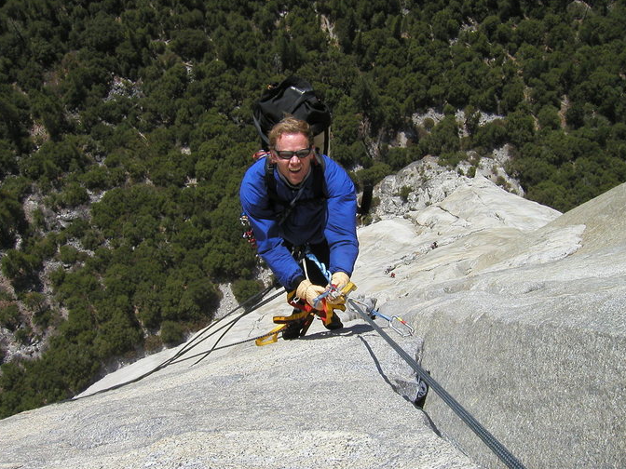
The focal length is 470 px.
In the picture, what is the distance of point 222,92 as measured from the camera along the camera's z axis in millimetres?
38356

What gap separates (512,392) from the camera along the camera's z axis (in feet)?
9.43

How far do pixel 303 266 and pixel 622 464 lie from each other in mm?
3837

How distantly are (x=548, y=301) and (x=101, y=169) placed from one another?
121 ft

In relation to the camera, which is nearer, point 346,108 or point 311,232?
point 311,232

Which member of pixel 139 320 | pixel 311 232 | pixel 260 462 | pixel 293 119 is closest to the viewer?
pixel 260 462

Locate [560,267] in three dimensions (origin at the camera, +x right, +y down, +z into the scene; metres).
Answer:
(2.91, 0.39, 5.46)

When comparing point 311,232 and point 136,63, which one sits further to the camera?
point 136,63

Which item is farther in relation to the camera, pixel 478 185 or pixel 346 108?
pixel 346 108

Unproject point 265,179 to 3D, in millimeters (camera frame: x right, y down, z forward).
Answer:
(-449, -517, 4382)

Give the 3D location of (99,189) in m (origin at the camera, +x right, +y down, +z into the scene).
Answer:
(-15.90, -3.34, 34.82)

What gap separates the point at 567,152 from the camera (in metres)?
32.2

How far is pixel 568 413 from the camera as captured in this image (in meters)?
2.38

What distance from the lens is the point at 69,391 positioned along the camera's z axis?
27.9m

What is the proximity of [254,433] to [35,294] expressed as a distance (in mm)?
33059

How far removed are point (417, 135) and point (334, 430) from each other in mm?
36711

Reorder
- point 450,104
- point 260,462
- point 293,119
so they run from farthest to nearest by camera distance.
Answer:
point 450,104, point 293,119, point 260,462

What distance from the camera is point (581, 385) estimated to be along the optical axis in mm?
2406

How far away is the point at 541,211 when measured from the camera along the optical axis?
1616 cm

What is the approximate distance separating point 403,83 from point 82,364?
3090 centimetres

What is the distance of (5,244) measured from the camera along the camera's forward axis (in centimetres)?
3145

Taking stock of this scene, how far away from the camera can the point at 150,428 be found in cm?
326

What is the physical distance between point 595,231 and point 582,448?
21.5 feet
